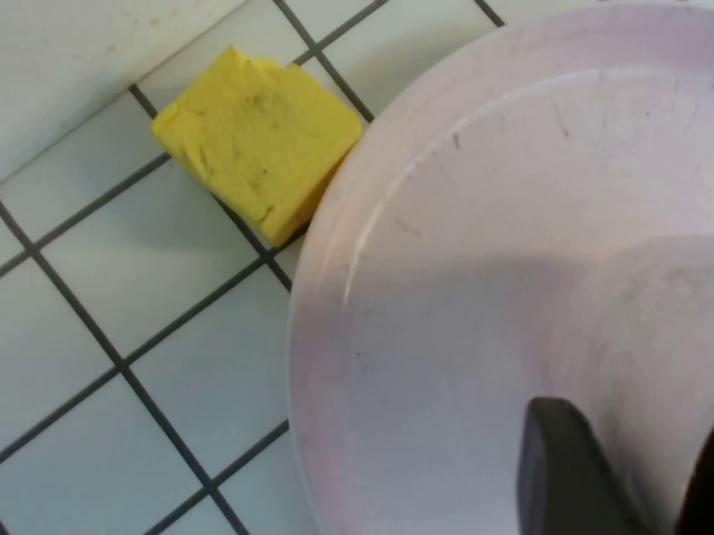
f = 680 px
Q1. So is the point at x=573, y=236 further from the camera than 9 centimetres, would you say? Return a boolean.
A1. true

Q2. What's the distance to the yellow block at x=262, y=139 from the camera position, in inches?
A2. The camera is 7 inches from the yellow block at x=262, y=139.

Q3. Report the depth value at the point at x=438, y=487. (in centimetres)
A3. 17 centimetres, roughly.

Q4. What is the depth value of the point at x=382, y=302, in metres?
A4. Somewhere near 0.18 metres.

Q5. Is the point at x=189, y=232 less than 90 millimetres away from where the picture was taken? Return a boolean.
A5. false

